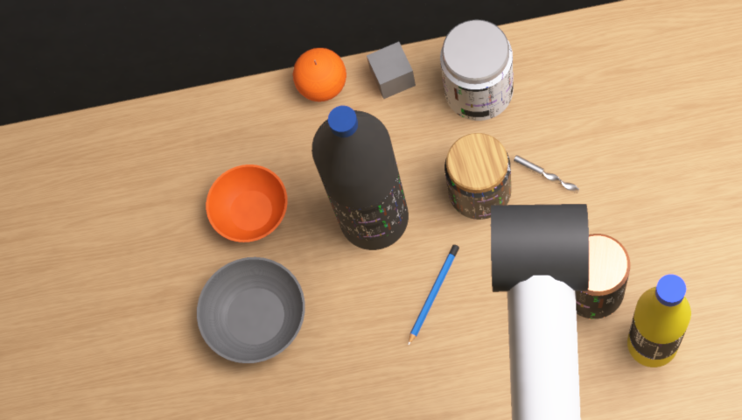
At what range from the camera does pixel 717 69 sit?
1739mm

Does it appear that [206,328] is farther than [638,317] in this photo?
Yes

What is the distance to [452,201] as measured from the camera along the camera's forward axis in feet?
5.550

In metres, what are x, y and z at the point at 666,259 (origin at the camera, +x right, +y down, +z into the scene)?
(0.359, 0.060, 1.663)

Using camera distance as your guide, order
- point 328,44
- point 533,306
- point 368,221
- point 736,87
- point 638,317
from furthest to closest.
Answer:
point 328,44, point 736,87, point 368,221, point 638,317, point 533,306

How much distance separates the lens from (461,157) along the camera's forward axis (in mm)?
1624

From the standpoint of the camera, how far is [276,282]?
5.556ft

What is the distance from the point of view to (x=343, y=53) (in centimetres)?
236.3

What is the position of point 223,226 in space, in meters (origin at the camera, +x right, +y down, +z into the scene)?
(-0.185, 0.020, 1.723)

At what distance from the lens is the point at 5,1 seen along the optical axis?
2026mm

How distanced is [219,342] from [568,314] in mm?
733

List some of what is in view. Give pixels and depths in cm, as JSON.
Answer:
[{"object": "pencil", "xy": [433, 292], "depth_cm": 167.2}]

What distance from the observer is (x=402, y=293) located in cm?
168.5

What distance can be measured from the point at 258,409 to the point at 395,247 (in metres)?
0.261

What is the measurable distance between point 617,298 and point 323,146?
395 mm

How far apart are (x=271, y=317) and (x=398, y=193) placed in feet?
0.762

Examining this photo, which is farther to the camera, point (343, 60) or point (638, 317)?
point (343, 60)

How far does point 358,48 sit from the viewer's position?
2.354 metres
